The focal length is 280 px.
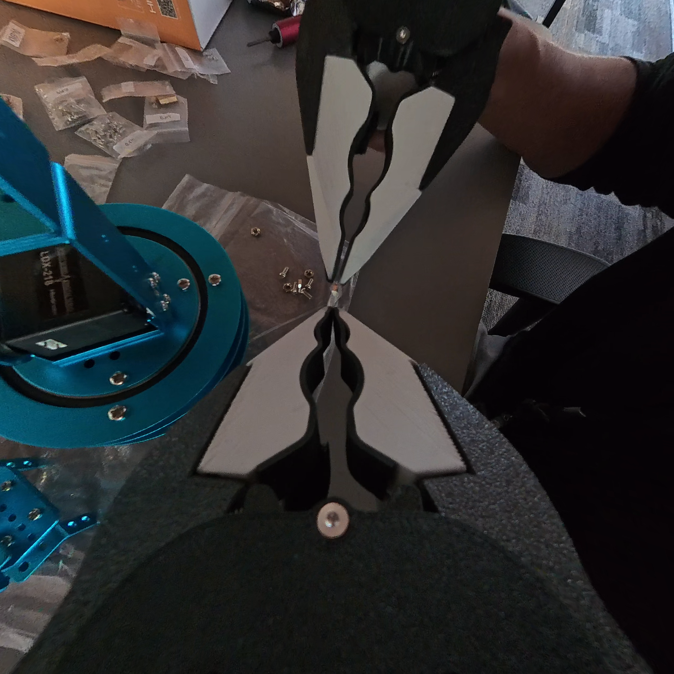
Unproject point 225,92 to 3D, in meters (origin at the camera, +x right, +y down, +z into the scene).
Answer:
(-0.114, -0.248, 0.288)

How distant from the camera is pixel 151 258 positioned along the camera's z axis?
5.55 inches

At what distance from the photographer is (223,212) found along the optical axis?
242mm

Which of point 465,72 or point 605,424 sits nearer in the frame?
point 465,72

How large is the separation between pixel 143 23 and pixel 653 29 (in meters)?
3.637

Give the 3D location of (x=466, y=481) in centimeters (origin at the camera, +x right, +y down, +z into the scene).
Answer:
(2.8, 3.2, 6.2)

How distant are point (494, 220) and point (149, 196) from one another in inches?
12.48

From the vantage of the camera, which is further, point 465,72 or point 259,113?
point 259,113

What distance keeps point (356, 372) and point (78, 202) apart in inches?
3.77

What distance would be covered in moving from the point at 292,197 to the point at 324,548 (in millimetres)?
268

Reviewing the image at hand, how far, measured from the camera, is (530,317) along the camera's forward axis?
43.4 centimetres

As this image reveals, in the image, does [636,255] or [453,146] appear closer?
[453,146]

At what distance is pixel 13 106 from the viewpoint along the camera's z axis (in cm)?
24.3

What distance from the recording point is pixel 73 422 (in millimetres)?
114

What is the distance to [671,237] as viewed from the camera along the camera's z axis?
0.238 meters

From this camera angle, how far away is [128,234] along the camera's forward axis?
14.6 centimetres

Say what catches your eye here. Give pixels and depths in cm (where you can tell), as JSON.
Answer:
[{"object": "worktop", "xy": [419, 273], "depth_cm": 24.9}, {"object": "screw", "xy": [335, 291]}, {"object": "plastic bag", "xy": [226, 215], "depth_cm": 24.1}]

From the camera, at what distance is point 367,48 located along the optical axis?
0.130m
